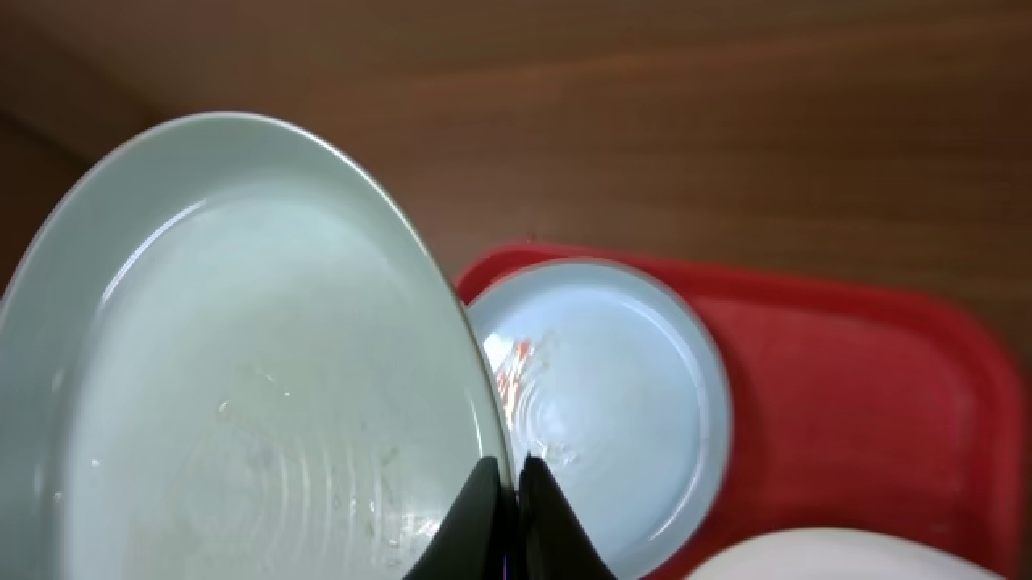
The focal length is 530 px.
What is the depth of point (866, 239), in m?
0.28
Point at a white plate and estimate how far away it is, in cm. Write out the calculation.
Position in the image: (600, 352)
Opposite edges: (510, 277), (708, 506)
Apparent size = sqrt((708 - 510)**2 + (506 - 277)**2) = 303 px
Real size ~ 17.8 cm
Distance from the camera = focal length * real size / apparent size = 530 * 17.8 / 303 = 31.1 cm
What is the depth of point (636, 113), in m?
0.38
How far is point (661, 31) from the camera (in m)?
0.38
